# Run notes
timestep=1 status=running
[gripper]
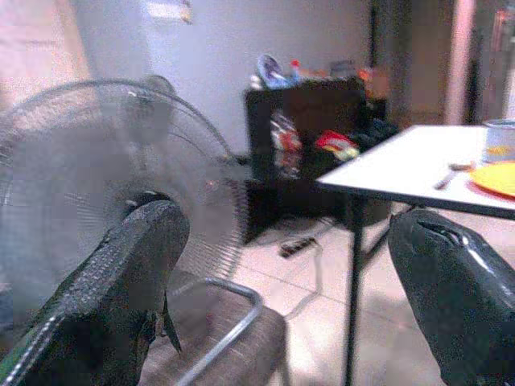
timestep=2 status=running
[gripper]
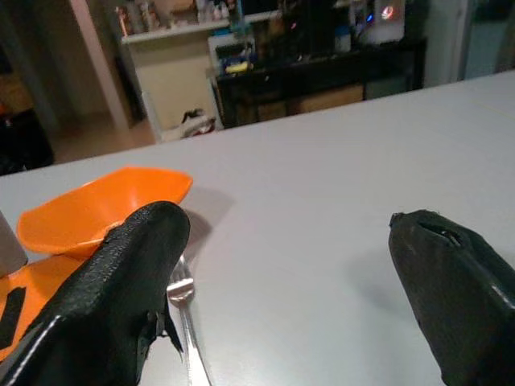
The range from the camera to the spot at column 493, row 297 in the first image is 60 mm.
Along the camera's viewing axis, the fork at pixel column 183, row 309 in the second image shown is 286 mm out.
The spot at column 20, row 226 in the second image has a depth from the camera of 327 mm.
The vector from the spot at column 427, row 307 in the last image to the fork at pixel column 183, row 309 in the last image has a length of 243 mm.
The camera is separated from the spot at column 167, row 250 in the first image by 79 mm.
